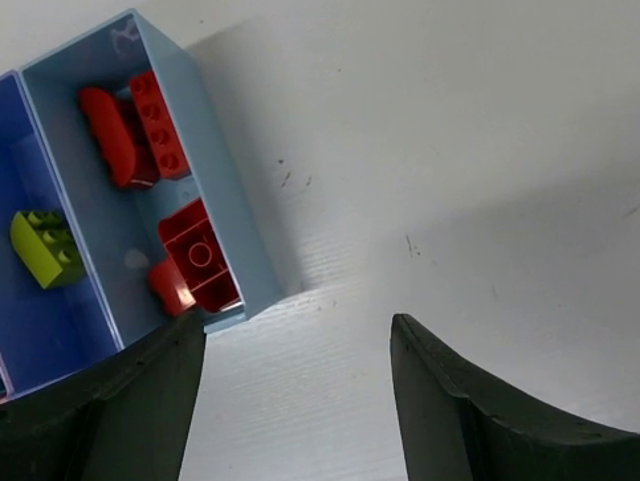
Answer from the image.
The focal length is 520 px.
Measure the point at (125, 76) to the point at (213, 153), straight line. (Unit: centimeters) No need to be exact. Format: JSON
Answer: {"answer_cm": 8}
From where this photo was taken, how far away is the point at (110, 278)? (Unit: centimeters) No need to be exact. Format: JSON
Answer: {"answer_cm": 28}
How far is the point at (412, 74) from where the picture was taken? (Unit: centimeters) No need to be exact. Format: JSON
Answer: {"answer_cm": 31}
camera to the point at (213, 153) distance pls
(Unit: centimeters) No need to be exact. Format: JSON
Answer: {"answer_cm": 30}
For the log: distance between the point at (110, 278) and the point at (437, 31)? (Unit: centimeters) No need to be exact. Format: JSON
Answer: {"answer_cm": 23}
depth from camera for the point at (557, 325)
(Unit: centimeters) No need to be exact. Format: JSON
Answer: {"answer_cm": 30}
Give the depth of the point at (125, 76) relative to the camera. (Unit: centimeters) No need to be exact. Format: JSON
Answer: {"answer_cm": 32}
